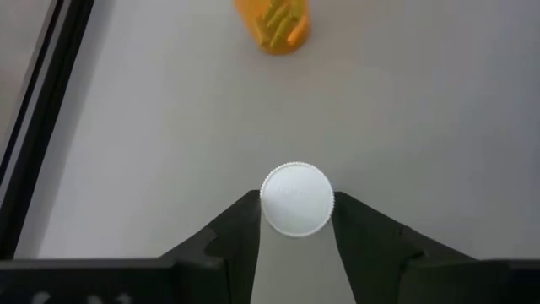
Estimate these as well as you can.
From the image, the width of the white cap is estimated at 25mm.
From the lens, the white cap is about 93mm away.
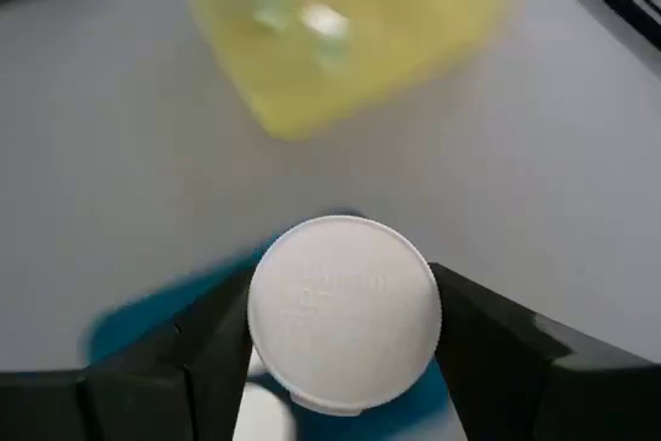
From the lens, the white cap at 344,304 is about 93mm away.
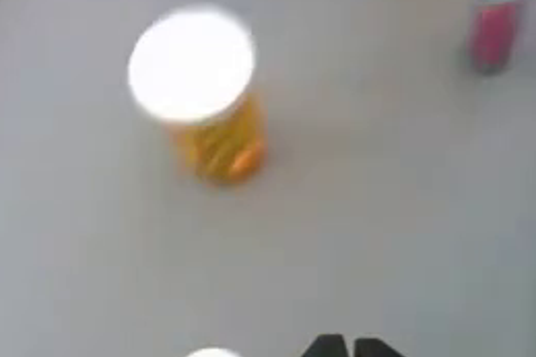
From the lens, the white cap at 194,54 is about 232mm away.
